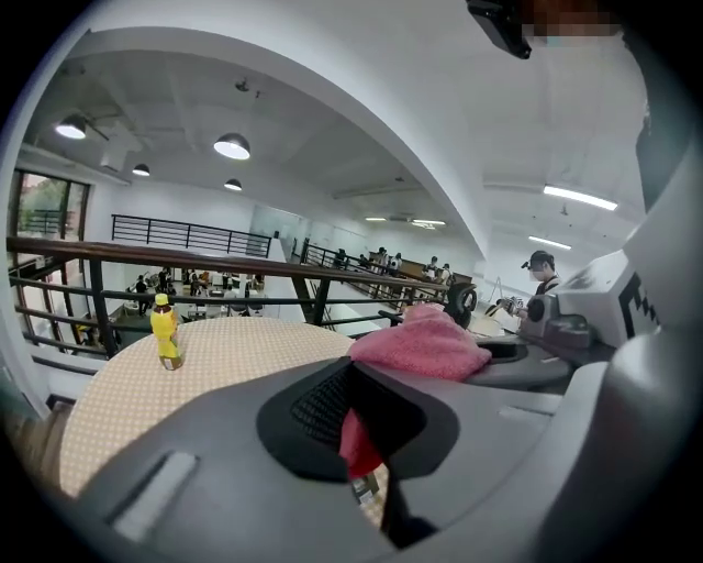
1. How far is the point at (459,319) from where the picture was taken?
0.80 m
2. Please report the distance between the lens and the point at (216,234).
5.33 m
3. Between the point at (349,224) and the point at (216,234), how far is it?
5.94 m
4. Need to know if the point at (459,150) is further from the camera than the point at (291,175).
No
